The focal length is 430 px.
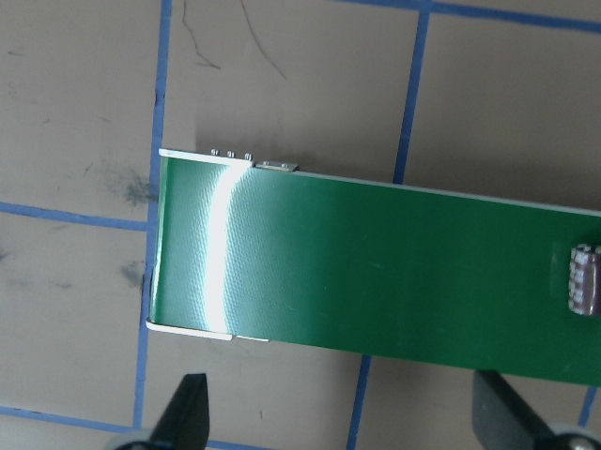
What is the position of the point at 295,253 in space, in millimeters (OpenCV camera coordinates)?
(-8, 26, 376)

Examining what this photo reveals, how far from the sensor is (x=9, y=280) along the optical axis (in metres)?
0.467

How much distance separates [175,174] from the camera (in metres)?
0.367

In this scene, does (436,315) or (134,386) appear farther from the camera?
(134,386)

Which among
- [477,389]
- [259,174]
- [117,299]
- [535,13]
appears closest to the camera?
[477,389]

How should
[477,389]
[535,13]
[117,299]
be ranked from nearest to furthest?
[477,389], [535,13], [117,299]

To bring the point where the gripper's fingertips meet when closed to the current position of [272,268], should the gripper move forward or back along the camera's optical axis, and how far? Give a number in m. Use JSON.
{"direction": "forward", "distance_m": 0.219}

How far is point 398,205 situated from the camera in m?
0.366

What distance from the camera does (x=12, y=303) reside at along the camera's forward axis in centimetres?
47.2

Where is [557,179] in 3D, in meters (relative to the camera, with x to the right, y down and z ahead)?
(0.245, -0.043, 0.421)

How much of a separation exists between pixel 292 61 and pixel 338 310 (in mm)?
238

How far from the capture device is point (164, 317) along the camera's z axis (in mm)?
387

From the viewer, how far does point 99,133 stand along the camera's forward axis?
0.435 meters

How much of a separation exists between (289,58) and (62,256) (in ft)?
1.026

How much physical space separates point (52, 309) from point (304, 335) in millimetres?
288

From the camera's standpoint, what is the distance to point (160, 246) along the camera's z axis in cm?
38.0

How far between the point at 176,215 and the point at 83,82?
7.03 inches

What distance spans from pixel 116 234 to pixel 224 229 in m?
0.149

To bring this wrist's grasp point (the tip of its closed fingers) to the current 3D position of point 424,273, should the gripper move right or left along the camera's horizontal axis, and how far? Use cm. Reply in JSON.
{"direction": "right", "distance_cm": 9.2}

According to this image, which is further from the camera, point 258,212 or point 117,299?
point 117,299

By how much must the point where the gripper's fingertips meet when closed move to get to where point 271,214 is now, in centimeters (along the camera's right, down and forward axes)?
(-4.0, -6.7, 21.1)

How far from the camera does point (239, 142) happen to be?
0.430m

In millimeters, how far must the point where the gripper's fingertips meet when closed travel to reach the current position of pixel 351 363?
320

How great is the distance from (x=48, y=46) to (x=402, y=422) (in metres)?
0.532

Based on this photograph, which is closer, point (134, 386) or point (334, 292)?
point (334, 292)

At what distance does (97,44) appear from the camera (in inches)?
16.52

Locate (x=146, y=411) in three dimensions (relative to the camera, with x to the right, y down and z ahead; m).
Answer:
(-0.178, 0.210, 0.487)
